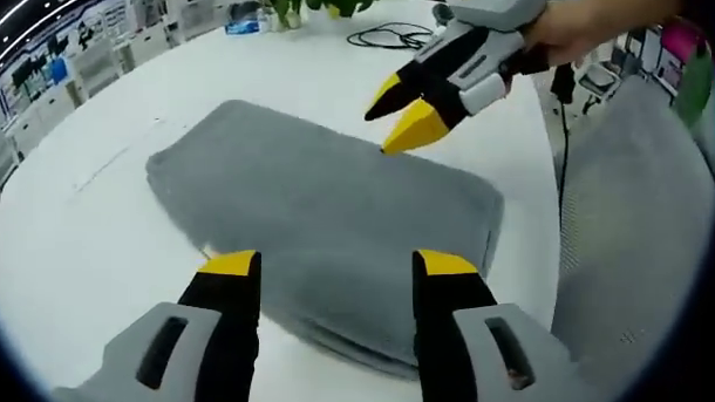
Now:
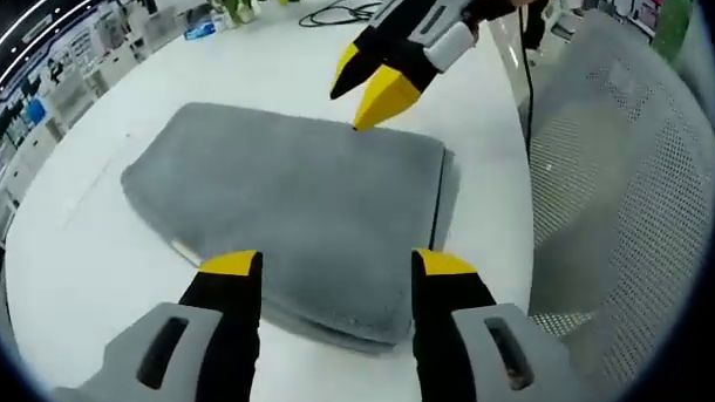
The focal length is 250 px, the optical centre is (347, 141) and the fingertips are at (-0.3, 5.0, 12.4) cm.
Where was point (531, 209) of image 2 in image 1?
[558, 251]
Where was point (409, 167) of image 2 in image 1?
[437, 196]
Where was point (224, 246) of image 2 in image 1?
[238, 248]
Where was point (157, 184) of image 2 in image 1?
[184, 176]
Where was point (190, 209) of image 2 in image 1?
[213, 207]
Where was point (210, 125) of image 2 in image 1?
[248, 126]
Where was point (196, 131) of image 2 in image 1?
[233, 129]
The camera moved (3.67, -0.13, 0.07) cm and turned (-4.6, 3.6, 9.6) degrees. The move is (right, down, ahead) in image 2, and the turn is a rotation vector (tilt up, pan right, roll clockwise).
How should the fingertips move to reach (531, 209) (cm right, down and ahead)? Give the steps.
In image 1: (558, 251)
Lens distortion: too large to triangulate
Depth by eye: about 16.8 cm
Right of the camera: about 16.1 cm
Down from the camera: about 5.9 cm
Offset = (right, down, depth) - fingertips = (16.1, 5.9, 16.8) - (-0.3, 5.0, 12.4) = (16.4, 0.9, 4.4) cm
Would the fingertips close on that exact spot? no
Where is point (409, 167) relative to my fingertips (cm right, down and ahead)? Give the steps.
In image 1: (437, 196)
Lens distortion: too large to triangulate
Depth by eye: about 20.8 cm
Right of the camera = (x - centre x) * depth / focal length = (409 - 347) * 20.8 / 250 = 5.2 cm
Down from the camera = (y - centre y) * depth / focal length = (167 - 141) * 20.8 / 250 = 2.2 cm
Offset = (right, down, depth) - fingertips = (5.2, 2.2, 20.8) - (-0.3, 5.0, 12.4) = (5.5, -2.8, 8.4) cm
Would the fingertips close on that exact spot? no
